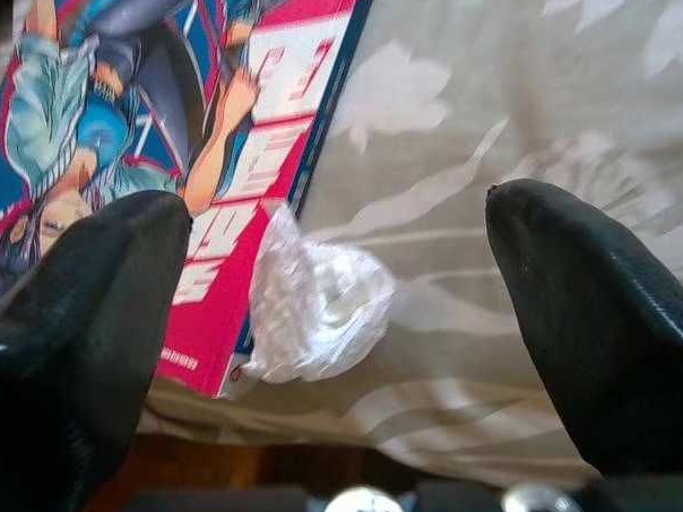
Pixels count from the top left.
distance between the crumpled plastic scrap near [314, 305] and pixel [441, 75] ... 10.5 centimetres
viewer distance to pixel [632, 92] ... 16.4 centimetres
estimated depth of the crumpled plastic scrap near [314, 305] ... 14.8 centimetres
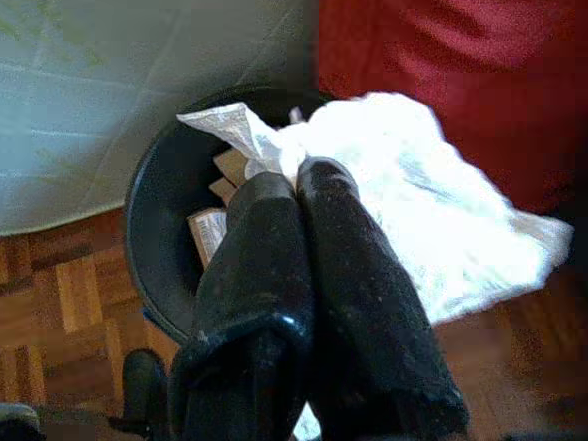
distance between pixel [289, 216] and the black bin near [161, 228] ... 41.6 centimetres
viewer distance to the black bin near [161, 228] ... 45.4 centimetres
estimated depth of the crumpled white paper near [418, 218] ... 12.0 centimetres
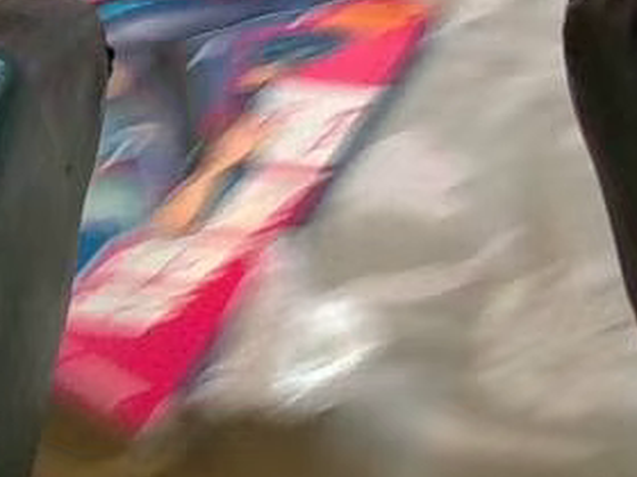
distance between pixel [228, 266] and the magazine near [233, 164] ... 4.3 centimetres
viewer distance to the magazine near [233, 164] ... 33.8 centimetres
estimated depth of pixel [201, 203] ... 32.9 centimetres
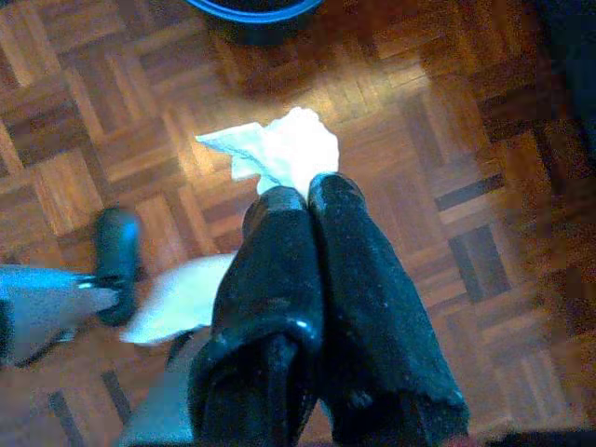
distance between the white tissue near [275, 149] and pixel [326, 202] ... 2.4 centimetres
viewer distance to pixel [326, 202] ... 7.7 centimetres
estimated depth of the white tissue near [275, 149] ... 9.3 centimetres
